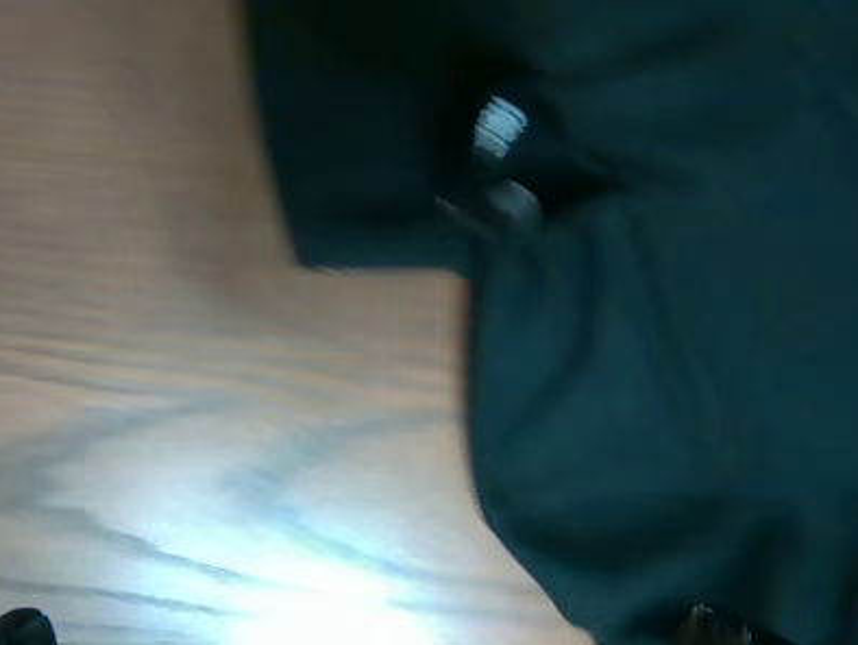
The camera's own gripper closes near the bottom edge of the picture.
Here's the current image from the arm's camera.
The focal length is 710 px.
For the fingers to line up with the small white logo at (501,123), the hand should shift 5 cm right.
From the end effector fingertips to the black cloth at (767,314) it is 28 cm.
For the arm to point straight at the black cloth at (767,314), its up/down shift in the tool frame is 3 cm down.
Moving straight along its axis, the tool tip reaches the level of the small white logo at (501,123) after 23 cm.
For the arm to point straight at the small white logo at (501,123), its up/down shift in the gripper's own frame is 5 cm up.
